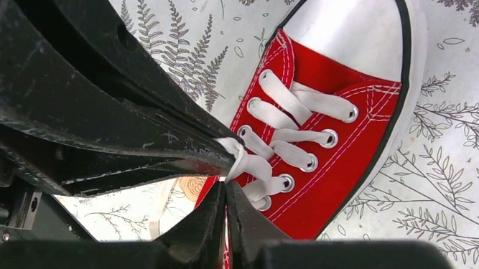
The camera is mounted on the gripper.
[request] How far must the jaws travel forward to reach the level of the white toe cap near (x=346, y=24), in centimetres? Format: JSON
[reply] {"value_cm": 6.1}
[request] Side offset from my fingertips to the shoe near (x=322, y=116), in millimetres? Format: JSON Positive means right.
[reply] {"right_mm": 49}
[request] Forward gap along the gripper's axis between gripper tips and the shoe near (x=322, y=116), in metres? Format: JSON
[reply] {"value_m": 0.032}
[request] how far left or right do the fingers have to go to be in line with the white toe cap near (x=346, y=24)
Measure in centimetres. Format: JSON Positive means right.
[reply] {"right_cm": 5.8}
